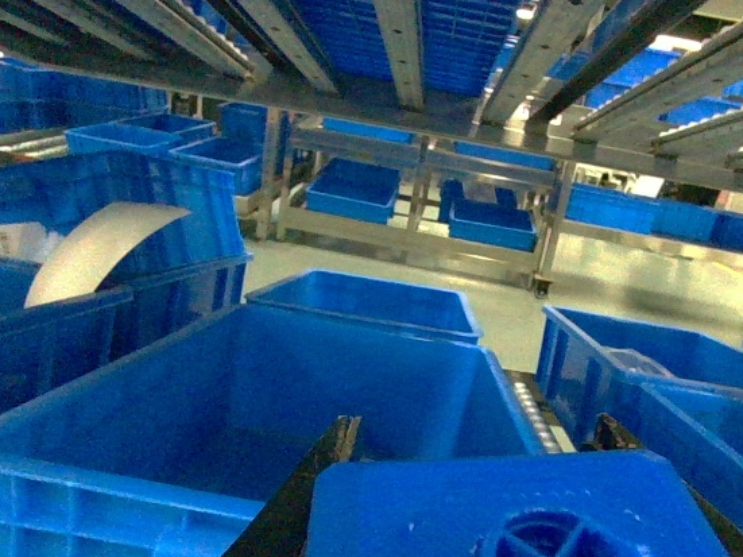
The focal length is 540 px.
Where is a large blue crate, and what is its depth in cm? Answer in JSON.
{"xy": [596, 358], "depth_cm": 76.2}
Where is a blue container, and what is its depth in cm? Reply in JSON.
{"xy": [405, 308], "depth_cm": 106.7}
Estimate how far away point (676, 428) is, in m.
0.537
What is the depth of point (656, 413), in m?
0.584
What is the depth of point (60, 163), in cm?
66.5
